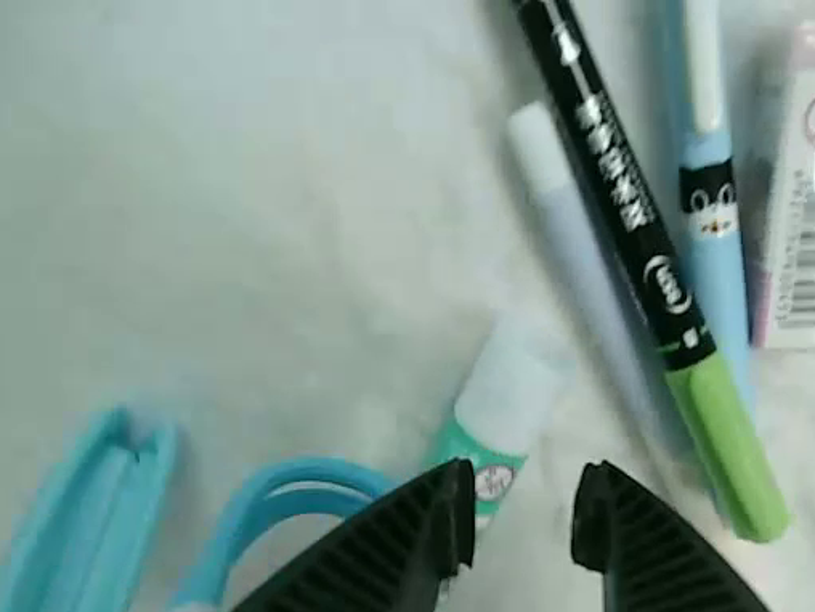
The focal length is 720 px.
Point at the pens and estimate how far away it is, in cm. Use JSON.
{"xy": [620, 241], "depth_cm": 15.8}
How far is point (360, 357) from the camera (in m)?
0.184
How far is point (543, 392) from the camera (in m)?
0.172
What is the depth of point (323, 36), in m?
0.159
